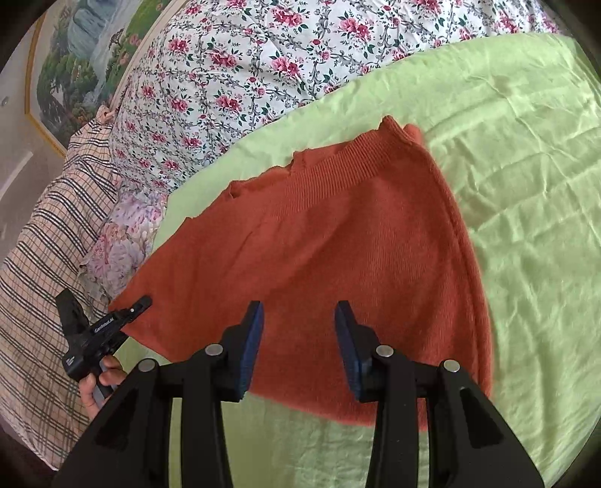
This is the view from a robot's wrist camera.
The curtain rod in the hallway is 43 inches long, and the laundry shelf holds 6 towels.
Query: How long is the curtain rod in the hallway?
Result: The curtain rod in the hallway is 43 inches long.
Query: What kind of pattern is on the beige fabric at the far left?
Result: It has a checked pattern of dark crossing lines.
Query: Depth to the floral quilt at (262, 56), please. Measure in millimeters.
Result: Roughly 296mm
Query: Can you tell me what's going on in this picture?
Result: A rust-orange knit garment lies on a light green sheet with patterned fabrics behind it, while a hand holds a black gripper tool at the left and black gripper jaws reach in from the bottom.
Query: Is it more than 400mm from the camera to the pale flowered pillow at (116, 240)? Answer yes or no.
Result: Yes
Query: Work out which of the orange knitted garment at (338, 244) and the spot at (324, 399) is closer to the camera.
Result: The spot at (324, 399)
